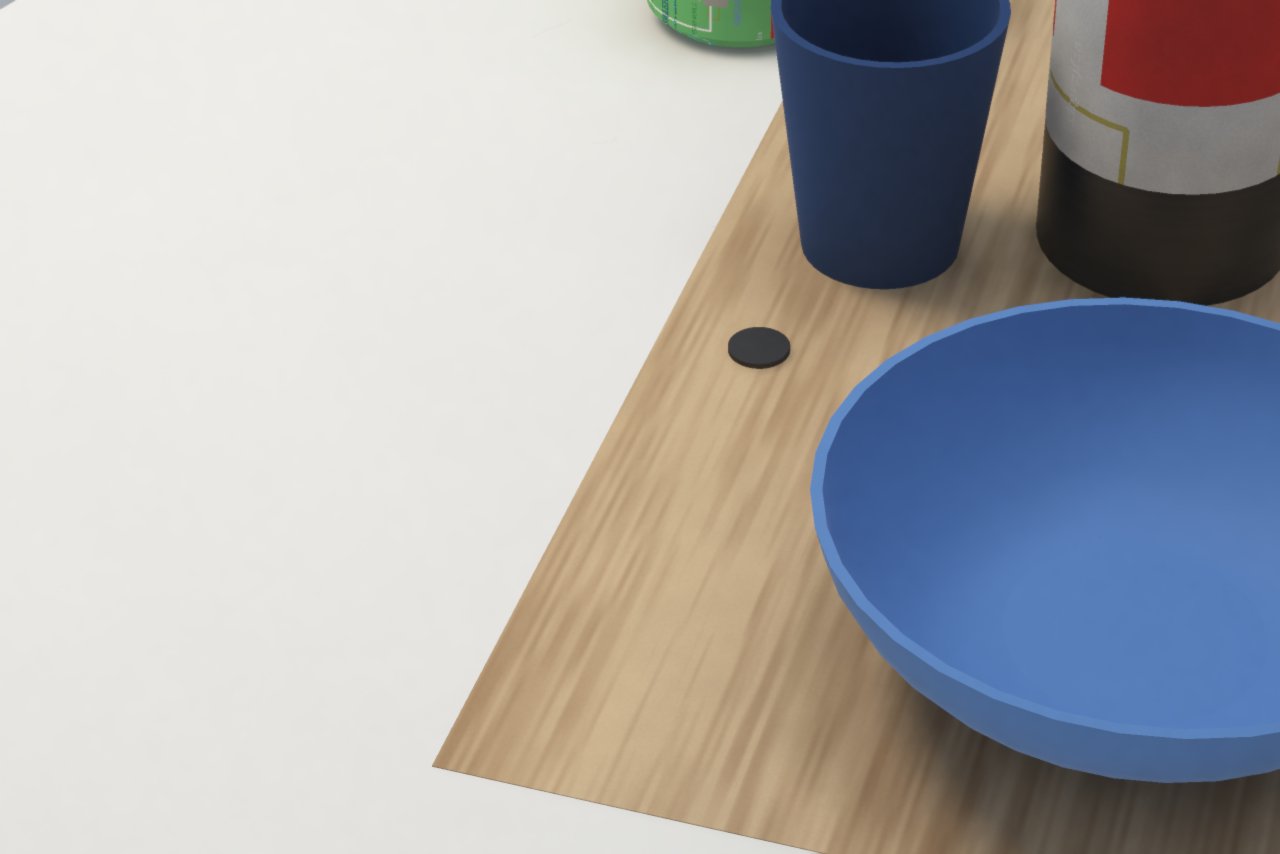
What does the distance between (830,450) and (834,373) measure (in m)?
0.11

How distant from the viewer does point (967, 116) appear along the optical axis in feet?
2.56

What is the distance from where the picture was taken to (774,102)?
900 mm

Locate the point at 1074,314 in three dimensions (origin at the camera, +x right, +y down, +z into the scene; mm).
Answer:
(115, -30, 727)

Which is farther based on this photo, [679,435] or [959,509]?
[679,435]

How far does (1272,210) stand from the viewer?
0.80 m

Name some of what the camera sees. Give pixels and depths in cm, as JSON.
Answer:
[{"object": "coin", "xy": [759, 347], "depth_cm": 79.1}]

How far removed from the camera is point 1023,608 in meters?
0.70

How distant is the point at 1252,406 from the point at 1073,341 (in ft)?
0.16

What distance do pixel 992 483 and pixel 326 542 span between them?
17.8cm

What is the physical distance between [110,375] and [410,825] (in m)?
0.20

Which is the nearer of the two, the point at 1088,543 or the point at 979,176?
the point at 1088,543

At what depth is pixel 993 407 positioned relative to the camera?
72.7 centimetres

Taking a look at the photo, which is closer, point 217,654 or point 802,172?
point 217,654

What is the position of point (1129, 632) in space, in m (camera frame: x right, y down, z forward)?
(0.123, 0.052, 0.691)

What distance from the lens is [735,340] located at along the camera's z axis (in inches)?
31.25

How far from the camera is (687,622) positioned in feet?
2.31

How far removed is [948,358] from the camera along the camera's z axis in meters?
0.72
